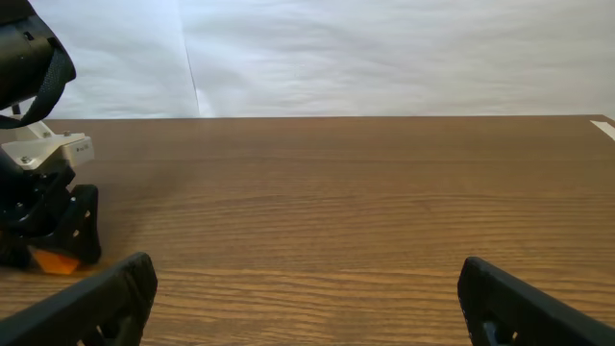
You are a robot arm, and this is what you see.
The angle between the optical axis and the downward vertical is 57 deg.
